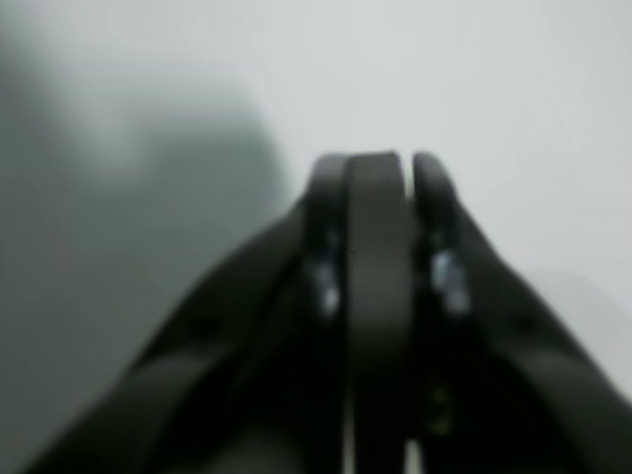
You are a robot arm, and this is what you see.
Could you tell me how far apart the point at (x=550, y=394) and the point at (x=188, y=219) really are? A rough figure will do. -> That's roughly 122 millimeters.
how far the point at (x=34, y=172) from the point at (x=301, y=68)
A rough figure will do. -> Estimated: 74 millimeters.
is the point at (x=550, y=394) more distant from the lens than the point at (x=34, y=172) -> No.
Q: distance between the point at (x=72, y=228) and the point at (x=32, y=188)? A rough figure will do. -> Looks like 15 millimeters.
